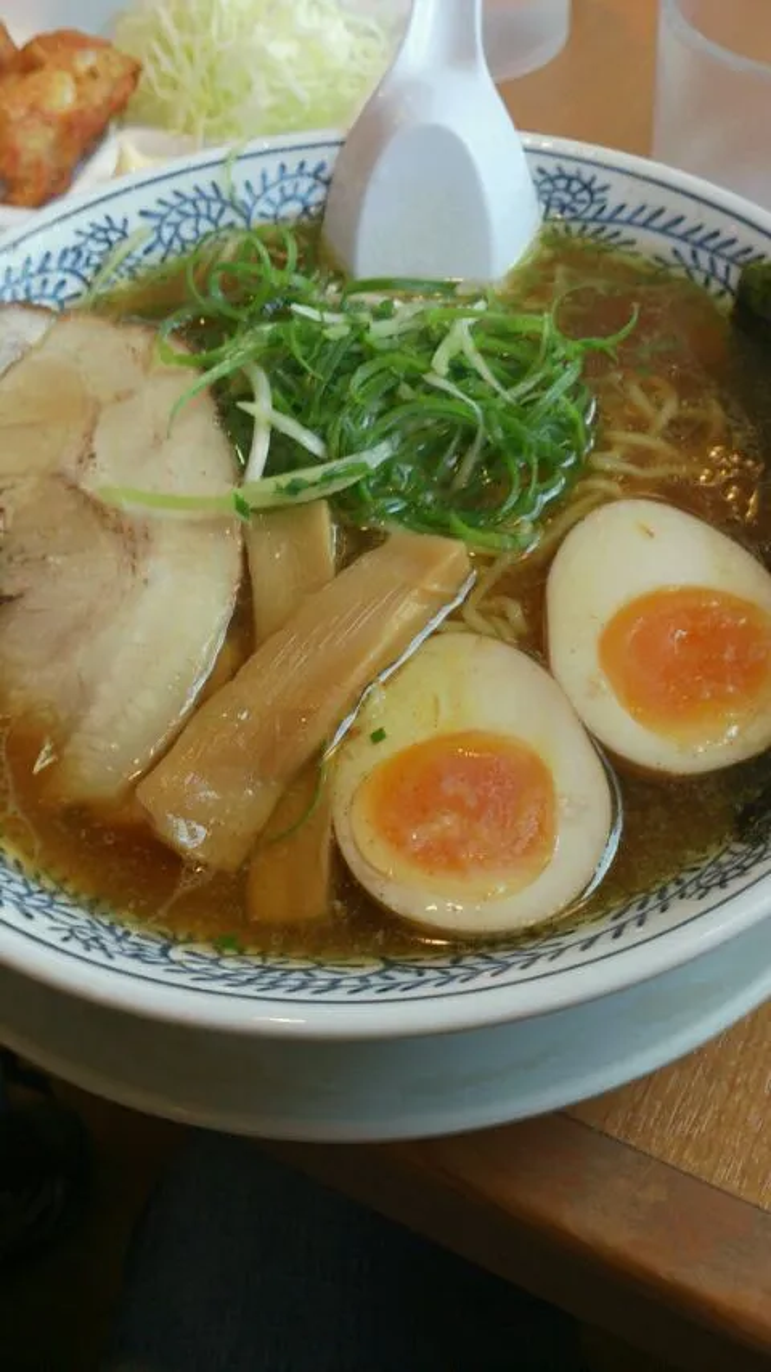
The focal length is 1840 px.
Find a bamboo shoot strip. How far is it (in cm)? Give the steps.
Location: (307, 796)
Endpoints: (288, 510), (294, 921)
Size in the image = sqrt((294 - 288)**2 + (921 - 510)**2) = 411 px
Actual size ~ 7.4 cm
Distance from the camera = focal length * actual size / size in the image = 1840 * 7.4 / 411 = 33.1 cm
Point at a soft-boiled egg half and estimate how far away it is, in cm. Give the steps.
Location: (471, 791)
Endpoints: (423, 646), (519, 926)
Size in the image = sqrt((519 - 423)**2 + (926 - 646)**2) = 296 px
Actual size ~ 5.2 cm
Distance from the camera = focal length * actual size / size in the image = 1840 * 5.2 / 296 = 32.3 cm
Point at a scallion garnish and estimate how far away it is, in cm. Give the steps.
Location: (381, 396)
Endpoints: (164, 333), (588, 449)
Size in the image = sqrt((588 - 164)**2 + (449 - 333)**2) = 440 px
Actual size ~ 9.1 cm
Distance from the camera = focal length * actual size / size in the image = 1840 * 9.1 / 440 = 38.1 cm
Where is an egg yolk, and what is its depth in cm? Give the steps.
Location: (465, 807)
Endpoints: (358, 794), (554, 820)
Size in the image = sqrt((554 - 358)**2 + (820 - 794)**2) = 198 px
Actual size ~ 3.4 cm
Distance from the camera = focal length * actual size / size in the image = 1840 * 3.4 / 198 = 31.6 cm
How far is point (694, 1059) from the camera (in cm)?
32.5
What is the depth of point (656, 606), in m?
0.347
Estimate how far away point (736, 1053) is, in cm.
32.6
